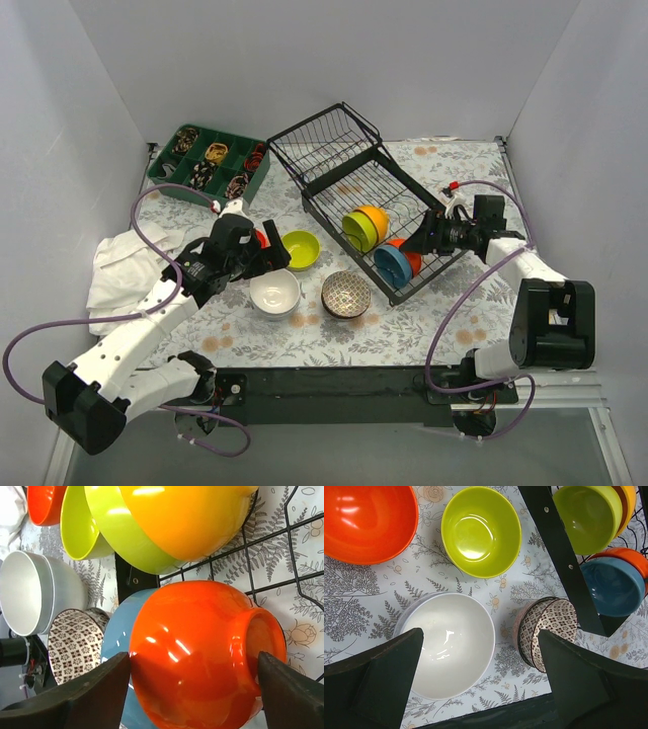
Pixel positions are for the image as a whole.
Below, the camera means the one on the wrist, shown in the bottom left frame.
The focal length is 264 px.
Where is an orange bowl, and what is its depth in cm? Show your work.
Pixel: (191, 654)
Opposite edges: (134, 622), (260, 695)
Apparent size = sqrt((260 - 134)^2 + (695 - 622)^2) = 146 px
Physical size ≈ 7.7 cm
Distance = focal length * physical size / apparent size = 264 * 7.7 / 146 = 13.9 cm
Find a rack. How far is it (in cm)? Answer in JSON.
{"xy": [321, 572], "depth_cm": 19.1}
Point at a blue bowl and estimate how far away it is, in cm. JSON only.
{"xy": [117, 628], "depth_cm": 15.6}
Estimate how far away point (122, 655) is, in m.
0.135
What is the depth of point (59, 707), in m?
0.073
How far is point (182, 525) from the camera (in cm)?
16.1
